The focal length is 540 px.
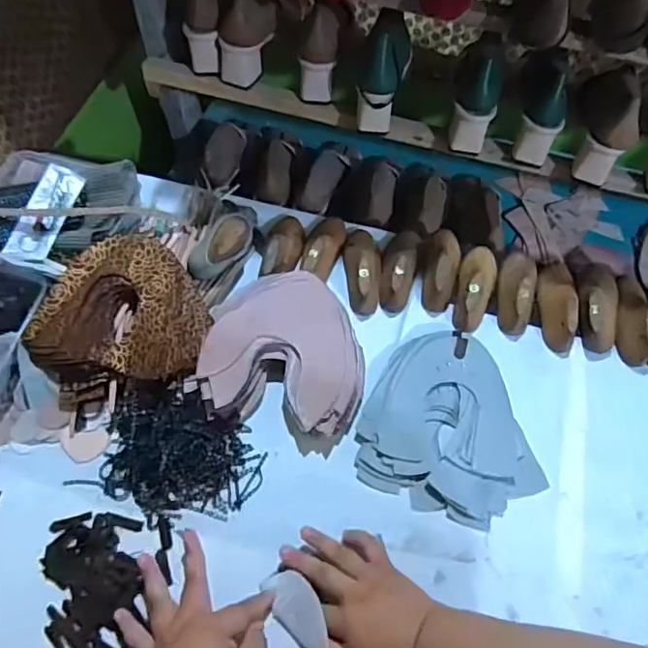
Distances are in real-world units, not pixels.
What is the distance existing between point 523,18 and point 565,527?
0.558 m

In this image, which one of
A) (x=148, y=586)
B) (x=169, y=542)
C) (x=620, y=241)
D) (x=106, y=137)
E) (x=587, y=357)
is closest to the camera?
(x=148, y=586)

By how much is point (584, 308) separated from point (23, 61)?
886 millimetres

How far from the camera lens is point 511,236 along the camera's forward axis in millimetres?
974

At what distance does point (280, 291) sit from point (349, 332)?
0.328 ft

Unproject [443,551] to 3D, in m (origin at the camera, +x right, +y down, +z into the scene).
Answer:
(0.129, 0.244, 0.588)

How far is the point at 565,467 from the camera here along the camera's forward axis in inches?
24.67

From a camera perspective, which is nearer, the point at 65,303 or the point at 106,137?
the point at 65,303

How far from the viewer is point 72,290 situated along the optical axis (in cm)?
64.5

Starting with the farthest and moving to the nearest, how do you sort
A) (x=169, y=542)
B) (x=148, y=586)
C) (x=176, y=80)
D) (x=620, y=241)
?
(x=620, y=241) > (x=176, y=80) > (x=169, y=542) > (x=148, y=586)

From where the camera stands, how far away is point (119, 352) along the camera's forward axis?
2.066 feet

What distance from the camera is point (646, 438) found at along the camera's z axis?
0.643m

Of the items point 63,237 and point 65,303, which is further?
point 63,237

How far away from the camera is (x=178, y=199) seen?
843 mm

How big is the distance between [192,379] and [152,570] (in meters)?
0.196

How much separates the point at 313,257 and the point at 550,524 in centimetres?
42.6

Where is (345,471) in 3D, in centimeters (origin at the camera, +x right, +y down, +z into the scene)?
(2.6, 16.7, 62.6)

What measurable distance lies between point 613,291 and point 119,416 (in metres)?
0.650

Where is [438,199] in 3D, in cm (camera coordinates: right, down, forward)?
(20.2, -21.9, 92.9)

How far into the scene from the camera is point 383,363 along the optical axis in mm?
680

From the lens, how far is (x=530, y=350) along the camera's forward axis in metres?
0.707

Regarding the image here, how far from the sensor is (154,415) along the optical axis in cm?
63.1

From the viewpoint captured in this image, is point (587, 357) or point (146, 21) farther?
point (146, 21)
